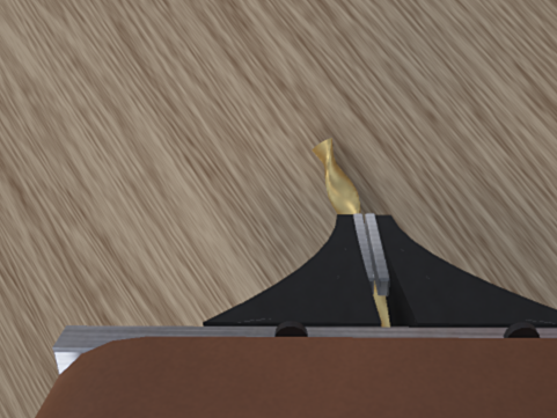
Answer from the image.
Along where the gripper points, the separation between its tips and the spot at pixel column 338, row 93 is 10.2 centimetres.
